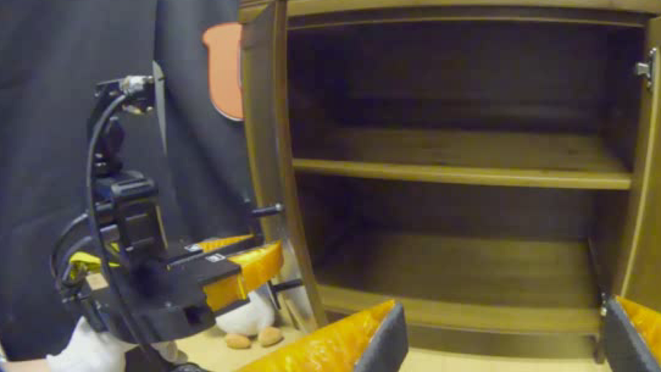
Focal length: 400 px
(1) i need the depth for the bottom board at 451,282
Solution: 65.2 cm
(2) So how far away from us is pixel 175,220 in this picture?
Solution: 120.9 cm
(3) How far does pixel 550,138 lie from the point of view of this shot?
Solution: 55.2 cm
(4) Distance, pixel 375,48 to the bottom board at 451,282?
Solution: 54.1 cm
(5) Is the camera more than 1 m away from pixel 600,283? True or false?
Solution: false
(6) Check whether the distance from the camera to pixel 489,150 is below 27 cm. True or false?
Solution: false
